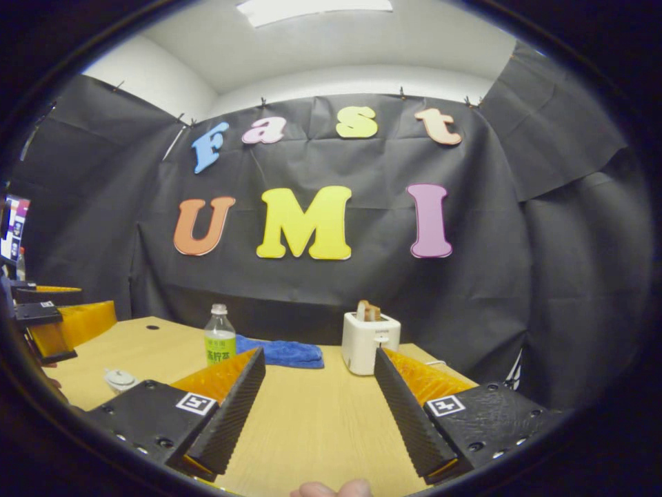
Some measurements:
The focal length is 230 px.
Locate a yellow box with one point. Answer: I can't see the yellow box here.
From this vantage point, how far off is the bottle, in cm? No need to be exact. Answer: 31 cm.
